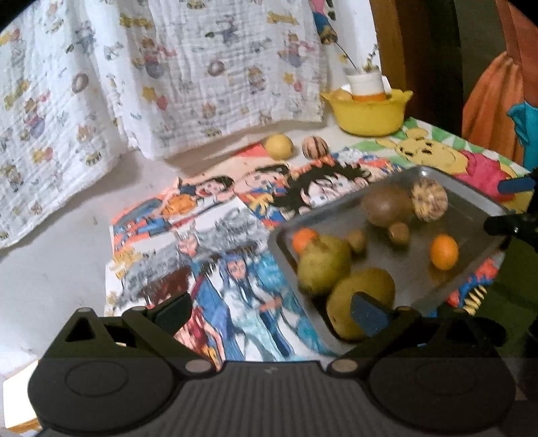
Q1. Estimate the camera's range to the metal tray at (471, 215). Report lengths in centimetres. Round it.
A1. 26 centimetres.

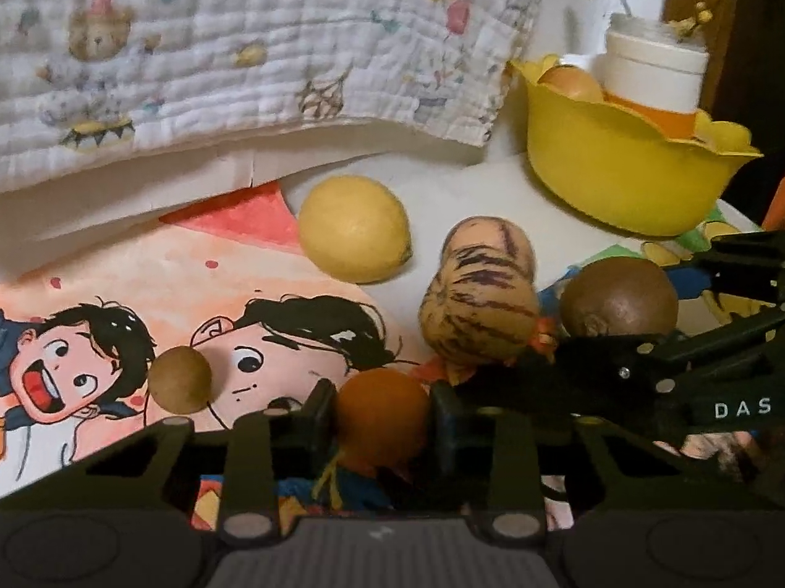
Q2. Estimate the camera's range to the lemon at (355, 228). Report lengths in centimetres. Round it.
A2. 22 centimetres.

